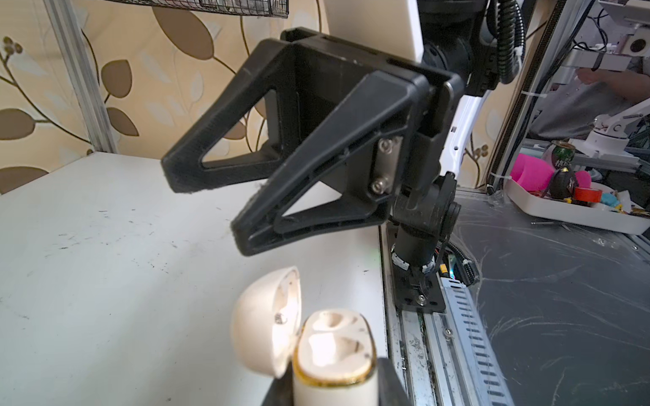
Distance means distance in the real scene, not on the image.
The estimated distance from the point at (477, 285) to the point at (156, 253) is 49.9 cm.
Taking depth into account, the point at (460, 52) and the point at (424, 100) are 9.1 cm apart.
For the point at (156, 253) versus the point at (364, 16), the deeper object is the point at (156, 253).
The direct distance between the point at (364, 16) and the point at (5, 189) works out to 78.9 cm.
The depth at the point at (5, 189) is 58.4 cm.
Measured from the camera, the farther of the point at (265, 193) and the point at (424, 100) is the point at (424, 100).
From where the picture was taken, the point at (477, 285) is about 42.6 cm away.
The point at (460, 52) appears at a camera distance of 17.6 cm.
